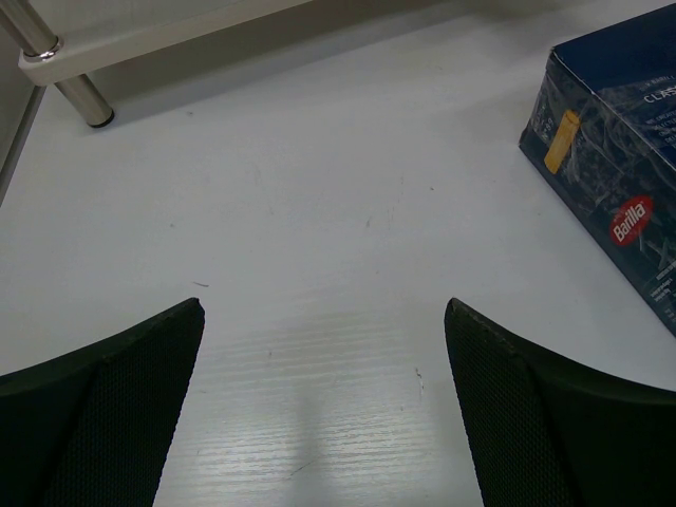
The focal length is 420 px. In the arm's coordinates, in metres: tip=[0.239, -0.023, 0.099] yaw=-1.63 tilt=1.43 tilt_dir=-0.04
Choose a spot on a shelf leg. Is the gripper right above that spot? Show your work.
Shelf leg: at (38, 42)
Where the gripper would land: (348, 375)
Offset right in the picture ≈ -0.223 m
Offset up in the picture ≈ 0.228 m
Picture right, in the arm's axes = (cos(yaw), sin(yaw)) = (cos(-1.63), sin(-1.63)) = (-0.059, -0.998)
Picture up, in the arm's axes = (-sin(yaw), cos(yaw)) = (0.998, -0.059)
Move = offset right · picture right + offset up · picture up = -0.223 · (-0.059, -0.998) + 0.228 · (0.998, -0.059) = (0.241, 0.209) m
Goal = tip + move = (0.239, -0.023) + (0.241, 0.209) = (0.480, 0.186) m
Distance to move = √(0.241² + 0.209²) = 0.319 m
Lined up (within 0.02 m)? 0.319 ≥ 0.02, so no
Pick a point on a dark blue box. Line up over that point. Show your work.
Dark blue box: at (599, 134)
Where the gripper would land: (348, 375)
Offset right in the picture ≈ 0.137 m
Offset up in the picture ≈ 0.104 m
Picture right, in the arm's axes = (cos(yaw), sin(yaw)) = (cos(-1.63), sin(-1.63)) = (-0.059, -0.998)
Picture up, in the arm's axes = (-sin(yaw), cos(yaw)) = (0.998, -0.059)
Move = offset right · picture right + offset up · picture up = 0.137 · (-0.059, -0.998) + 0.104 · (0.998, -0.059) = (0.096, -0.143) m
Goal = tip + move = (0.239, -0.023) + (0.096, -0.143) = (0.335, -0.166) m
Distance to move = √(0.096² + (-0.143)²) = 0.172 m
Already lined up (within 0.02 m)? 0.172 ≥ 0.02, so no
